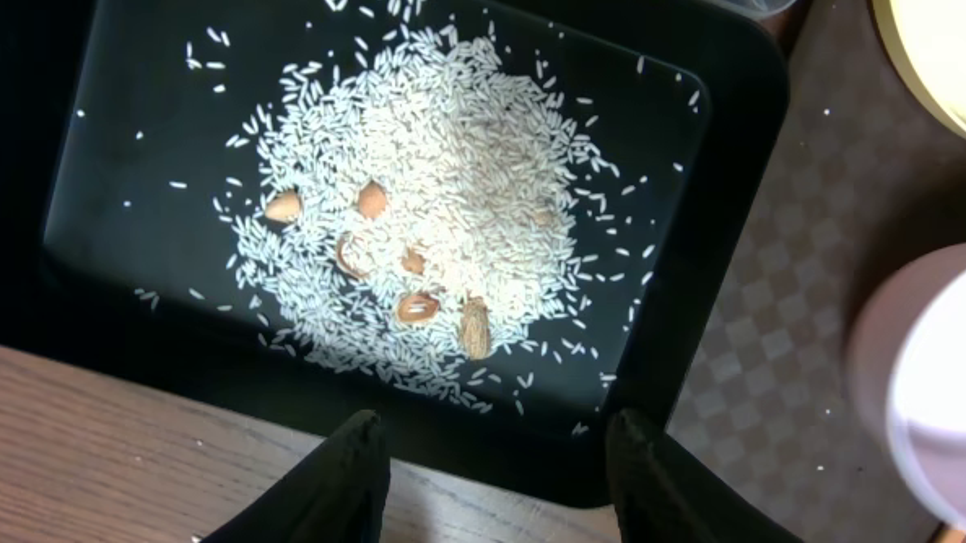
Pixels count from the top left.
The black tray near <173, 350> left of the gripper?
yep
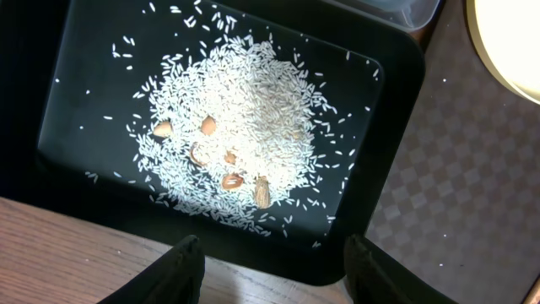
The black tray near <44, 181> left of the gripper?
yep
